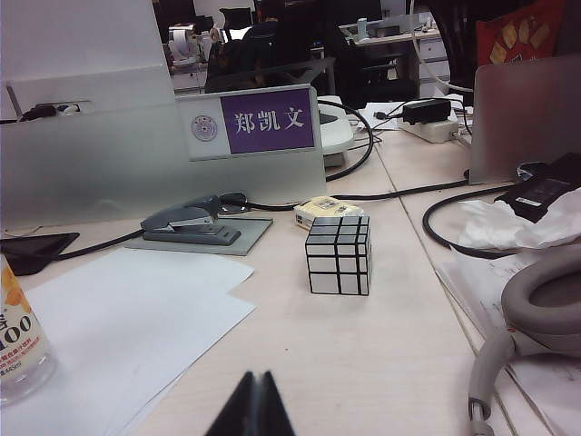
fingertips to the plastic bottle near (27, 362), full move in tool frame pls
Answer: 8.3 in to the left, 7.6 in down, 6.1 in forward.
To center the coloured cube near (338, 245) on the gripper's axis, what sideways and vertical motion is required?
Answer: 1.7 in to the right, 5.5 in down.
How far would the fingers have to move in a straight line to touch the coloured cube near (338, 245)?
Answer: Around 11.3 in.
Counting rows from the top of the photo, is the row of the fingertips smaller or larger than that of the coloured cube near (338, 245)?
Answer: Larger.
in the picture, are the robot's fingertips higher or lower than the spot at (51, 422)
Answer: Higher.
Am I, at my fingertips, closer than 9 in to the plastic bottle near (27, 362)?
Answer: No.
